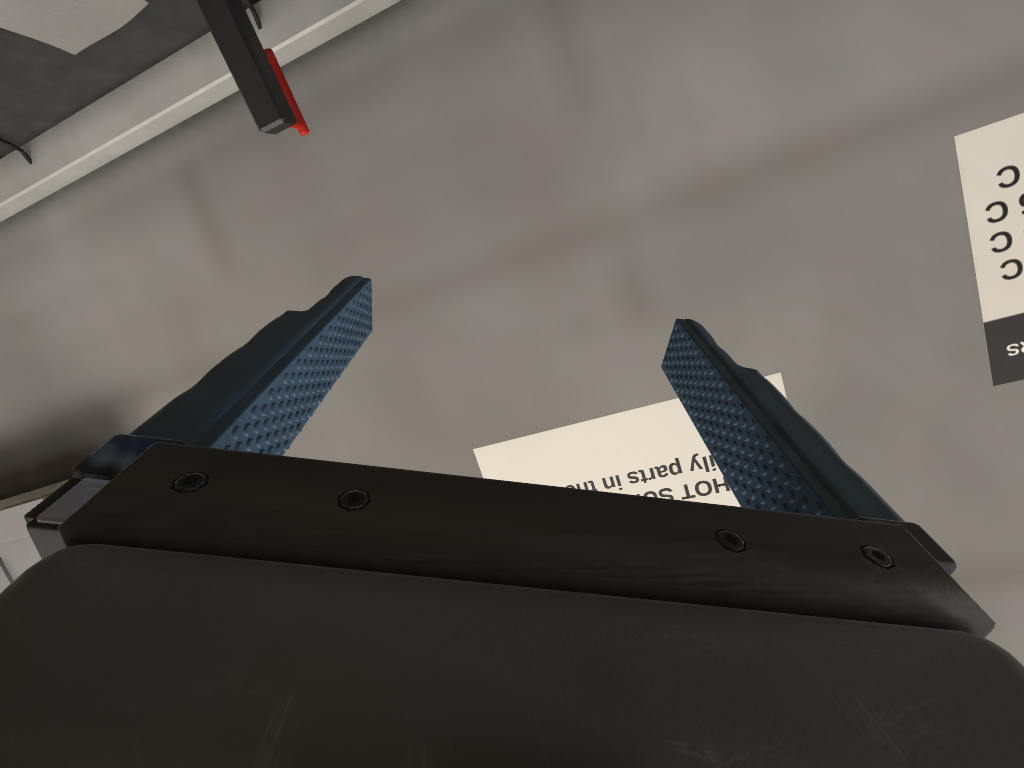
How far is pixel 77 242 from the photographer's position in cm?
108.7

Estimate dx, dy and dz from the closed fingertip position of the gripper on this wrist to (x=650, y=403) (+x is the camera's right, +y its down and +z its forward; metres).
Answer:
(0.258, 0.063, 0.696)

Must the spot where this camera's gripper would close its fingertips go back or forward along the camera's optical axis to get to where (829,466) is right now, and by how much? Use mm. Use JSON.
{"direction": "back", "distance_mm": 90}

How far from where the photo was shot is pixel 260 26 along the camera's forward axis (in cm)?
81.7

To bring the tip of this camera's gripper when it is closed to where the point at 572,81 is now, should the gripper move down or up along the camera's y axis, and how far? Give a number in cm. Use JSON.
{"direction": "up", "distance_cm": 48.3}

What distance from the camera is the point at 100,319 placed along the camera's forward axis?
1.125 metres

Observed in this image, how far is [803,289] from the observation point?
31.63 inches

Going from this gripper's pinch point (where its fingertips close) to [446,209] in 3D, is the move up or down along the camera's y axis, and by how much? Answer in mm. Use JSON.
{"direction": "up", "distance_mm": 302}

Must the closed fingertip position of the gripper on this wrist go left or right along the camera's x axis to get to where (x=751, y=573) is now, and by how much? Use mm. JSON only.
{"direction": "right", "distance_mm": 30}

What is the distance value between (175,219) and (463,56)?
0.699m

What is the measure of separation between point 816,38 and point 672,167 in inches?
10.25

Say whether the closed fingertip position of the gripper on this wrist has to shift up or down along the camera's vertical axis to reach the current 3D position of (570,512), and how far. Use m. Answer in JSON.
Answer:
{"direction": "down", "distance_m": 0.046}

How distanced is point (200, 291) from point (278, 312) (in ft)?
0.638

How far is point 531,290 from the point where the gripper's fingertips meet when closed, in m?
0.709

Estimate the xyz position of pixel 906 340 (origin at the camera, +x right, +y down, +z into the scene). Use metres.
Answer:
(0.654, -0.072, 0.790)

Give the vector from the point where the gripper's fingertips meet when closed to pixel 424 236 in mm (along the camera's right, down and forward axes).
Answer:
(-173, -258, 710)

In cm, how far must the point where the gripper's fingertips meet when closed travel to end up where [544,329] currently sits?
71.1

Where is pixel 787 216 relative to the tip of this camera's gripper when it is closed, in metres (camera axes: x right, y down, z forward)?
(0.448, -0.249, 0.576)

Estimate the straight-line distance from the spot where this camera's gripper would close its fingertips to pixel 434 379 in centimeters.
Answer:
79.4

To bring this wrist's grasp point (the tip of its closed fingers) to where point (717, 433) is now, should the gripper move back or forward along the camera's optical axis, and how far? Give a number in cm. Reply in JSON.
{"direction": "back", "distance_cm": 5.1}
